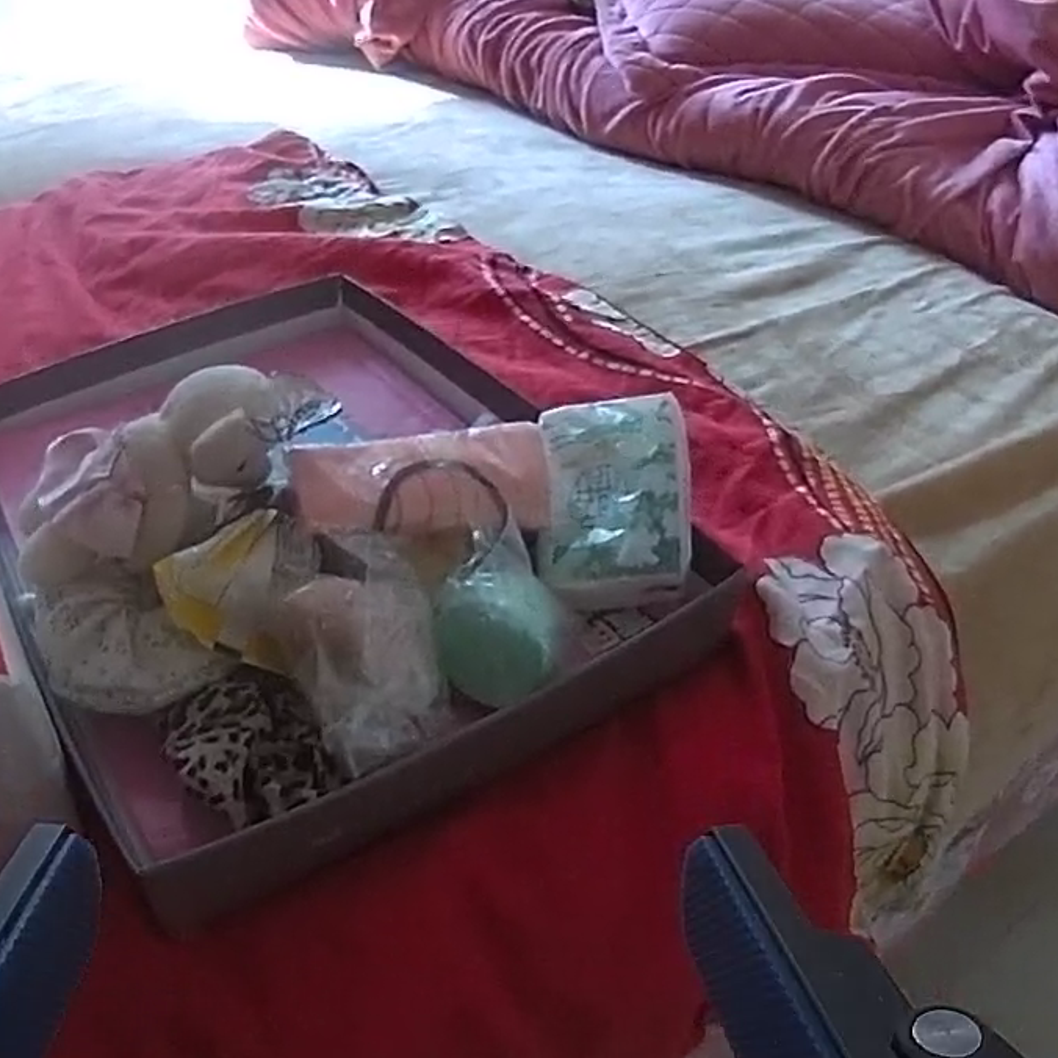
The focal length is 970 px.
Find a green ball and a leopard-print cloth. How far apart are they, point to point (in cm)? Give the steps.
Green ball: pixel (498, 633), depth: about 28.9 cm
Leopard-print cloth: pixel (248, 742), depth: about 27.7 cm
Offset across the image: about 8.0 cm
Depth offset = 28.9 - 27.7 = 1.2 cm
Total distance = sqrt(offset across the image^2 + depth offset^2) = sqrt(8.0^2 + 1.2^2) = 8.1 cm
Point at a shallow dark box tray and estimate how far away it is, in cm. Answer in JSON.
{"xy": [424, 783], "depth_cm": 28.2}
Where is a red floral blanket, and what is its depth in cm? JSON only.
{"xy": [420, 1016], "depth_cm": 26.4}
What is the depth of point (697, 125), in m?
0.713
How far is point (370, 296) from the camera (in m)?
0.496
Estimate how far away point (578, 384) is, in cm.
46.1
